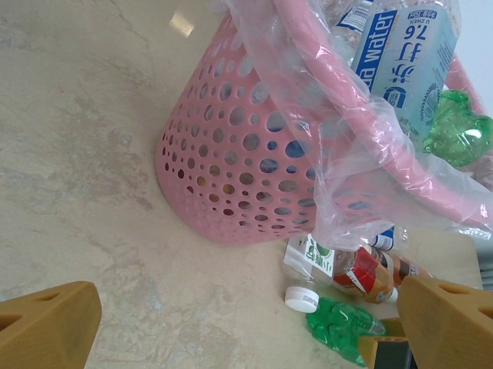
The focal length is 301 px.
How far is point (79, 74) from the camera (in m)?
0.335
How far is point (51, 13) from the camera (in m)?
0.343
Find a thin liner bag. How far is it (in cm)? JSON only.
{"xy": [308, 99], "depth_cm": 14.7}
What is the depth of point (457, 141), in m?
0.230
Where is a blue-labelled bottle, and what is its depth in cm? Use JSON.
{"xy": [399, 55], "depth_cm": 19.6}
